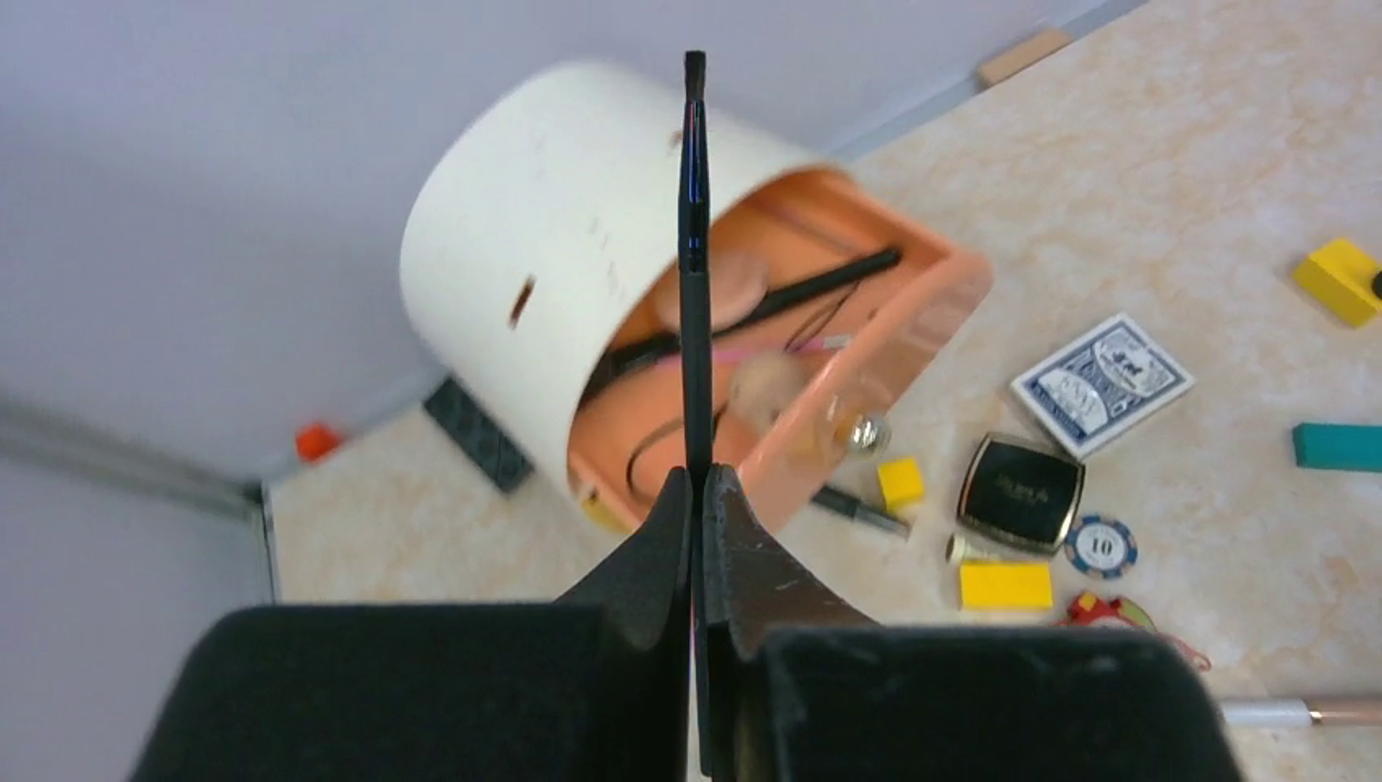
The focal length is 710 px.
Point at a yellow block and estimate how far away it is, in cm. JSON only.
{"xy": [999, 585], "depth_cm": 41.8}
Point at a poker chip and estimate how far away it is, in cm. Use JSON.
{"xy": [1100, 544], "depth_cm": 43.0}
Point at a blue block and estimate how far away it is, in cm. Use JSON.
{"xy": [1337, 447], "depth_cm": 40.8}
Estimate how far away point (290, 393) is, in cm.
60.1
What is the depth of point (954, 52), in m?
0.596
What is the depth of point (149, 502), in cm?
58.5
